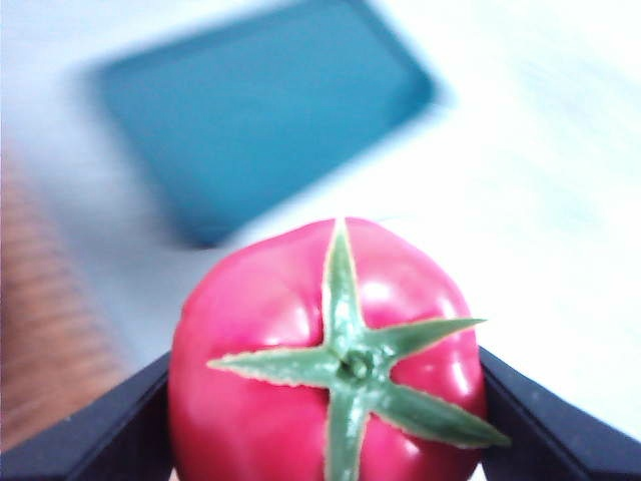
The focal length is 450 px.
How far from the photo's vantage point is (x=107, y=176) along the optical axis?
30.2 centimetres

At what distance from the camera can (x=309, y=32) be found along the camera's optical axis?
401 mm

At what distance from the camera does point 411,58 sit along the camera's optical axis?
1.396 feet

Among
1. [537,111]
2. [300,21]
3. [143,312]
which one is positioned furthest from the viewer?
[537,111]

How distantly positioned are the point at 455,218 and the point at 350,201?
9.0 cm

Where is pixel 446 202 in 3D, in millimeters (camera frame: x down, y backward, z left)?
(-32, -376, -98)

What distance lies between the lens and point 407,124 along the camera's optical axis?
0.393 meters

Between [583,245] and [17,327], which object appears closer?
[17,327]

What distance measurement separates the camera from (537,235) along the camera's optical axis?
1.283 feet

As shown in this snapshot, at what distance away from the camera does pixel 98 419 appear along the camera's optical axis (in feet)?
0.272

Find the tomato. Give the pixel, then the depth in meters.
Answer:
(331, 385), 0.090 meters

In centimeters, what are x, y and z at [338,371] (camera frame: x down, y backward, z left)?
(2.6, -9.1, -0.2)

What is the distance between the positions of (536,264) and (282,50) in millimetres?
277

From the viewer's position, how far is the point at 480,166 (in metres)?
0.403

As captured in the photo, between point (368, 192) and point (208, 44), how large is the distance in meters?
0.173

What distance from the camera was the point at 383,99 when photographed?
39.5cm

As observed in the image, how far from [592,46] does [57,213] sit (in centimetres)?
56.3

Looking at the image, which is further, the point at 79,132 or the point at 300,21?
the point at 300,21
